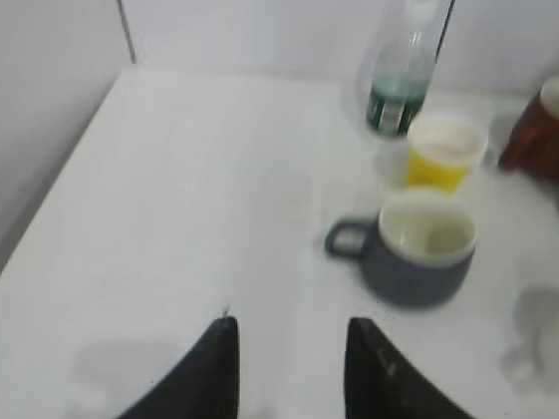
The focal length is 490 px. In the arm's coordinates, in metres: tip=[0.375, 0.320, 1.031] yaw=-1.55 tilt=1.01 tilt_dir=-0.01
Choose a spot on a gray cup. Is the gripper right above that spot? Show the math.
Gray cup: at (422, 246)
Spot straight below the gripper: below the image
Offset right in the image ≈ 0.136 m
Offset up in the image ≈ 0.204 m
Image right, in the arm's axes = (cos(yaw), sin(yaw)) = (cos(-1.55), sin(-1.55)) = (0.021, -1.000)
Image up, in the arm's axes = (-sin(yaw), cos(yaw)) = (1.000, 0.021)
Move = offset right * image right + offset up * image up = 0.136 * (0.021, -1.000) + 0.204 * (1.000, 0.021) = (0.207, -0.132) m
Target = tip + move = (0.375, 0.320) + (0.207, -0.132) = (0.582, 0.188) m
Distance to move = sqrt(0.207^2 + (-0.132)^2) = 0.246 m
Lined up (within 0.02 m)? 0.246 >= 0.02, so no
